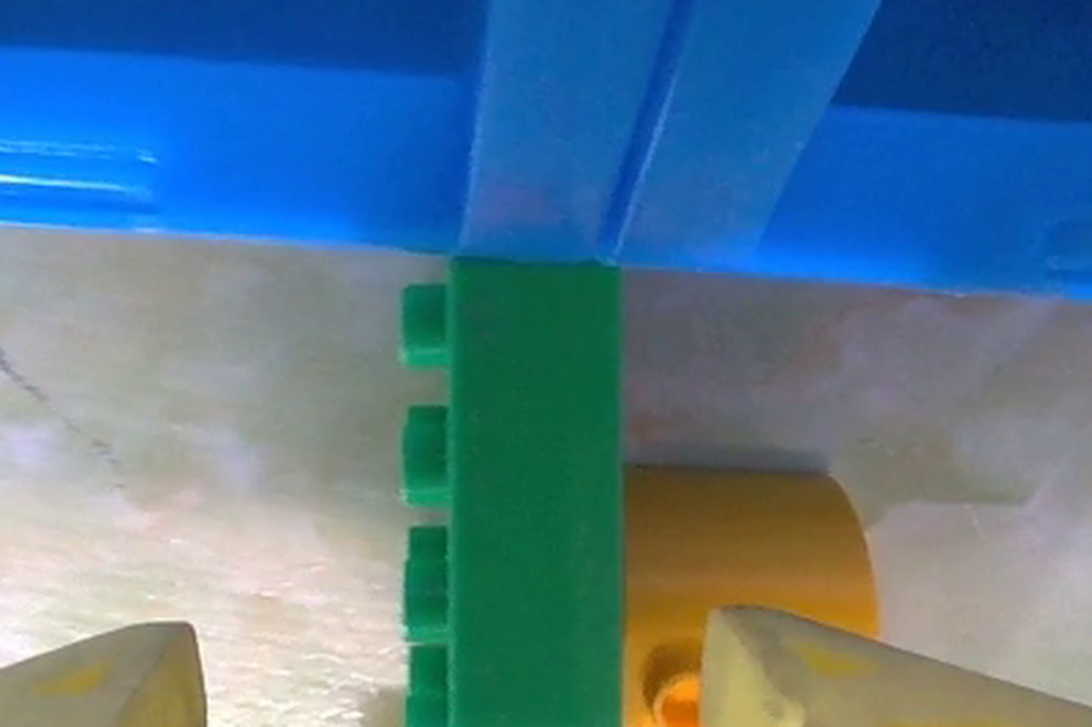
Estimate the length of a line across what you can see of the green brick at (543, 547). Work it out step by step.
Physical size ≈ 2.4 cm
Endpoints: (409, 547), (622, 547)
Size in the image = 622 - 409 = 213 px
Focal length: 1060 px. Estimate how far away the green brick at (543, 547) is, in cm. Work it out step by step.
Distance from the camera = focal length * physical size / size in the image = 1060 * 2.4 / 213 = 11.9 cm
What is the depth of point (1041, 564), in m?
0.15
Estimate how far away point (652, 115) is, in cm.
7.4
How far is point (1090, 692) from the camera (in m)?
0.15
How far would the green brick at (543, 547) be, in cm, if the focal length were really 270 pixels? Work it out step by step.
Distance from the camera = focal length * physical size / size in the image = 270 * 2.4 / 213 = 3.0 cm
